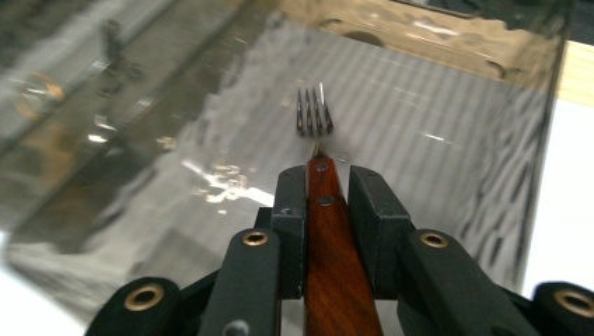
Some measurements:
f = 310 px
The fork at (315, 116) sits 217 millimetres from the camera.
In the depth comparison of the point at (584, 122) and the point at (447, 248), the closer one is the point at (447, 248).
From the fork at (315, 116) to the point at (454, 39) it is 124 millimetres.
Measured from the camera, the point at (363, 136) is 206 millimetres away.
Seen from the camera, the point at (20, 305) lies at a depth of 169 millimetres.
